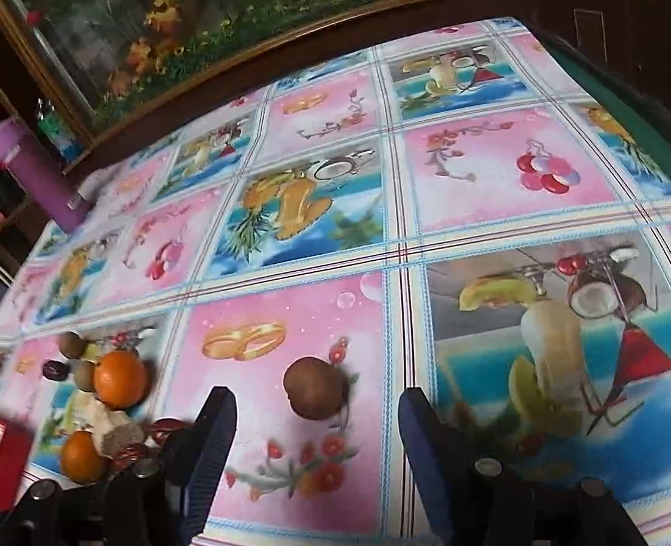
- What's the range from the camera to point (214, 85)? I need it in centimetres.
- about 107.5 centimetres
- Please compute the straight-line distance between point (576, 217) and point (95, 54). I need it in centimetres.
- about 155.1 centimetres
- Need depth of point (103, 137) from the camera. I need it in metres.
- about 1.190 metres
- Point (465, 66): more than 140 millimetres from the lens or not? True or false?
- true
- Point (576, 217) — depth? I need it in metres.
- about 0.171 metres
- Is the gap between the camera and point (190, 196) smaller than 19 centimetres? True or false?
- false
